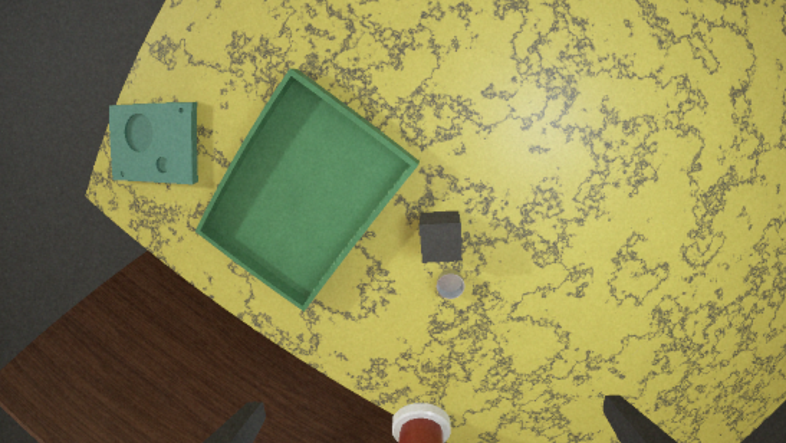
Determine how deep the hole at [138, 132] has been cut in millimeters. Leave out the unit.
5

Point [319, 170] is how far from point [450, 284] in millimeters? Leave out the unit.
208

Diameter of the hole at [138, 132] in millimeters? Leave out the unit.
51

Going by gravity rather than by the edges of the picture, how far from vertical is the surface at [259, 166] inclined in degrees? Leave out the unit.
90

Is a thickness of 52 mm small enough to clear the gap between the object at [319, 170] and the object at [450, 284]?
Yep

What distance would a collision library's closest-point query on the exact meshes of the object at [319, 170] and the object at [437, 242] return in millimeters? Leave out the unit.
38

